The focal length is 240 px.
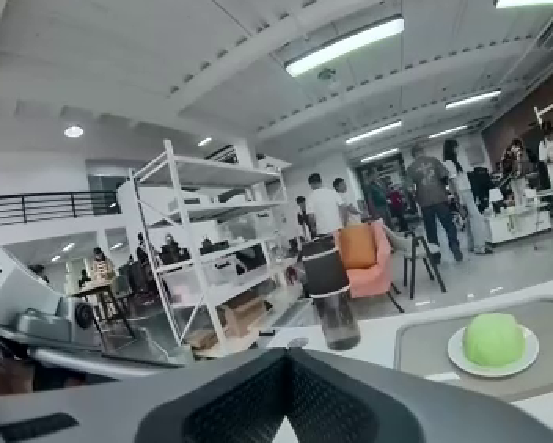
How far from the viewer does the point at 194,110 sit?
2893 mm

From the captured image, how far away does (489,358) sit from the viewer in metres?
0.247

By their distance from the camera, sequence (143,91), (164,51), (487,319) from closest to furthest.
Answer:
(487,319)
(164,51)
(143,91)

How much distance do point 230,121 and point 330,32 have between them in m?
1.971

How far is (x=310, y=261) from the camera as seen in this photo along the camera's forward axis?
0.488 m

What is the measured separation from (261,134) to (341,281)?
158.82 inches

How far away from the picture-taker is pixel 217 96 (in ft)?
9.420

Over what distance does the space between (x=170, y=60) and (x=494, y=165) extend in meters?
6.792

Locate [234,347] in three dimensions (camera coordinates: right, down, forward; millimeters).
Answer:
(-363, 1069, 1858)

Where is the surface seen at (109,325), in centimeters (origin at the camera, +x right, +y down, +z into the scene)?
(-285.9, 173.9, 339.3)

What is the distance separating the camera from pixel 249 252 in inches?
214.46

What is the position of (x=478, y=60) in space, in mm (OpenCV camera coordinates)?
(2989, -2478, 2489)

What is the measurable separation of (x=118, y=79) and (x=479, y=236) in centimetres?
459.5

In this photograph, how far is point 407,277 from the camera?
8.483 feet

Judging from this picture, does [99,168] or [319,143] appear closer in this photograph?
[319,143]

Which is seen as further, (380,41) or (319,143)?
(319,143)

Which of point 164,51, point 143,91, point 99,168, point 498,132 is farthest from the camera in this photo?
point 99,168

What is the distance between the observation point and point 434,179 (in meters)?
2.612

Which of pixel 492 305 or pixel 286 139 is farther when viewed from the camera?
pixel 286 139

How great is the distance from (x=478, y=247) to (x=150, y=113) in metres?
4.337

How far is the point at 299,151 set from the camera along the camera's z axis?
527.2cm

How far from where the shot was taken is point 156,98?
2391mm

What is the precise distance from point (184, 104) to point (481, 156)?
20.877 feet
